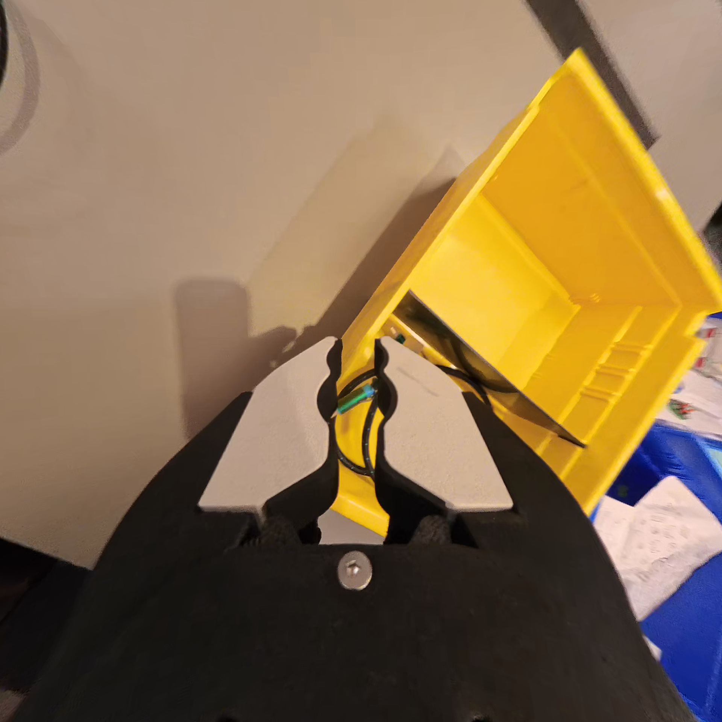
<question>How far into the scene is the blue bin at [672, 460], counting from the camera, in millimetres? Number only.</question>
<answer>326</answer>
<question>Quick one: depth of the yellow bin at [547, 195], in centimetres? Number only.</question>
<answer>22.5</answer>
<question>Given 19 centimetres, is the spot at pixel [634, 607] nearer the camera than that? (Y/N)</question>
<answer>N.</answer>
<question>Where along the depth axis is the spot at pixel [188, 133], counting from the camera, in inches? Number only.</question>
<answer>8.1</answer>
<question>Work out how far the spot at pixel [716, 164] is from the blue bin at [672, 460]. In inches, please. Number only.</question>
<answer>13.1</answer>
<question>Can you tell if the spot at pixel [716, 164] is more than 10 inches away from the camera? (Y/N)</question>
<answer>Y.</answer>
